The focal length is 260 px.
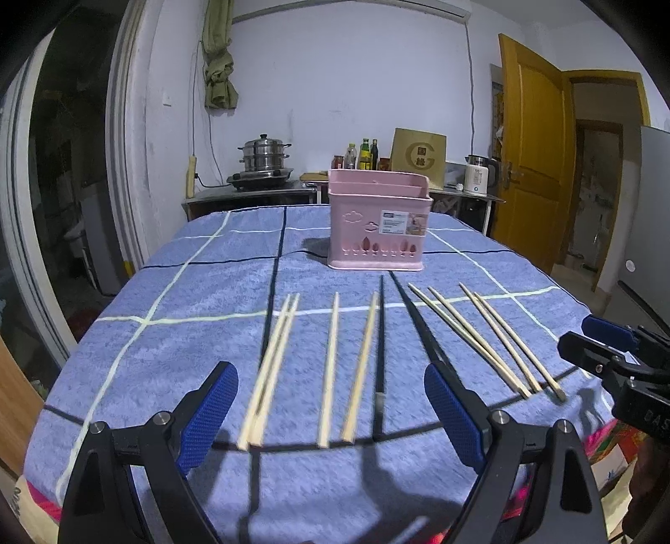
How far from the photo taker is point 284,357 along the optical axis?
218 mm

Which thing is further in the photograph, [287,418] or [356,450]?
[287,418]

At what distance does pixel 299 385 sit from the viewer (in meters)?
0.193

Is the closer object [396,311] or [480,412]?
[480,412]

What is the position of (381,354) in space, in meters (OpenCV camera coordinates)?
(0.044, 0.055, 0.225)

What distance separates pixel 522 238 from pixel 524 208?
0.727ft

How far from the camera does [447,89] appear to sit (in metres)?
1.251

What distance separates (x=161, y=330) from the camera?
238mm

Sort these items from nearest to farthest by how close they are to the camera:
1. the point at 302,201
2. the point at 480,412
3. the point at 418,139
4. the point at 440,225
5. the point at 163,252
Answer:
1. the point at 480,412
2. the point at 163,252
3. the point at 440,225
4. the point at 418,139
5. the point at 302,201

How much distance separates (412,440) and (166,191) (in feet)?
4.434

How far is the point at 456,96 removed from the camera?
1272mm

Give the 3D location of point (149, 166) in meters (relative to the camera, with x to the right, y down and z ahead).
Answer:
(-0.824, -0.570, 0.835)

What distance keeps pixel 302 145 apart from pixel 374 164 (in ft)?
1.623

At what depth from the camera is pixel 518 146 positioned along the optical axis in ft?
3.635

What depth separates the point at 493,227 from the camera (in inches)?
54.08

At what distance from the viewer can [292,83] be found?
1.266 meters

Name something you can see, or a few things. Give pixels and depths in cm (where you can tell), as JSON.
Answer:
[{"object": "kettle", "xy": [478, 174], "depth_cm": 116.3}, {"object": "steel steamer pot", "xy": [264, 157], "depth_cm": 124.4}, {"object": "yellow door", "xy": [532, 147]}, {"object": "brown box", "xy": [419, 157], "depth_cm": 113.9}, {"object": "pink utensil basket", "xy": [379, 224], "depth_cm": 34.3}, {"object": "blue checked cloth", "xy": [210, 293], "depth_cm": 30.6}]

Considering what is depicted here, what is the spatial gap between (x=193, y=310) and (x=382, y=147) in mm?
1658
